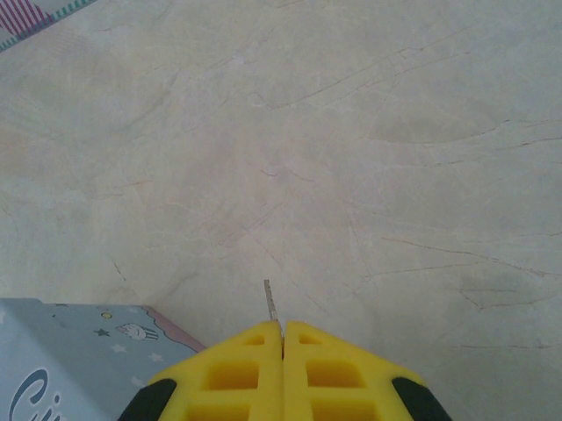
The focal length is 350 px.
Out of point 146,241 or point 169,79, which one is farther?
point 169,79

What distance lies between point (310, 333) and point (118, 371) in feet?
0.24

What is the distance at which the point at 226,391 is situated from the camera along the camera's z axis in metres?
0.06

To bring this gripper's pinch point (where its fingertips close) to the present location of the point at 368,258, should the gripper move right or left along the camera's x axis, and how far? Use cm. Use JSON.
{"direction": "right", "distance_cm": 3.7}

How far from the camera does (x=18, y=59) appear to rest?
407 millimetres

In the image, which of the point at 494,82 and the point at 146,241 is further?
the point at 146,241

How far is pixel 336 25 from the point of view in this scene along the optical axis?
185mm

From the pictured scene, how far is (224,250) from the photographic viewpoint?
185 mm

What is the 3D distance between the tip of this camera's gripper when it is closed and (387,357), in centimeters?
6.2

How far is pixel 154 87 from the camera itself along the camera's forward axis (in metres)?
0.25

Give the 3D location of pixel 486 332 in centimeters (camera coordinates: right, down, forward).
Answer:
(7.3, 4.3, 12.0)

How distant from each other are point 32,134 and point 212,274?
28.0 centimetres

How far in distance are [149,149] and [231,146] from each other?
0.07 metres

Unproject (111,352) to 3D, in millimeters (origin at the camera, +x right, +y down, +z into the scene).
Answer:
(-59, 50, 122)

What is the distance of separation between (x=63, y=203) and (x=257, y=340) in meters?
0.26

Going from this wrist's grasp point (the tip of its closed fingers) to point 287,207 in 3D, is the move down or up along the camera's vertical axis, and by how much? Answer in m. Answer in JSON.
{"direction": "up", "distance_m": 0.037}

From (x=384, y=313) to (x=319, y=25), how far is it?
0.509ft

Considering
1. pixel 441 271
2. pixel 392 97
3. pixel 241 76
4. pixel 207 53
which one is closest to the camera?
pixel 441 271

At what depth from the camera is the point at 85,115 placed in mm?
294

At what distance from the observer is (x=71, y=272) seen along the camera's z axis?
24.9 centimetres

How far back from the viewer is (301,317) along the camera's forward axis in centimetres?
15.5

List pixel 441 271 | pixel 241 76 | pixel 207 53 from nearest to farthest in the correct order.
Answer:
pixel 441 271, pixel 241 76, pixel 207 53

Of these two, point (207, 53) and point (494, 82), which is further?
point (207, 53)

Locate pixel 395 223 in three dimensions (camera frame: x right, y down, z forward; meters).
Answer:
(0.050, 0.005, 0.144)

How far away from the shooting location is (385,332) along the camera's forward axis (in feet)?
0.45

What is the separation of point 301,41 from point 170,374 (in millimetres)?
184

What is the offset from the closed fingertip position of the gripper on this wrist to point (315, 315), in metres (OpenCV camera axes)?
(0.016, 0.011, 0.059)
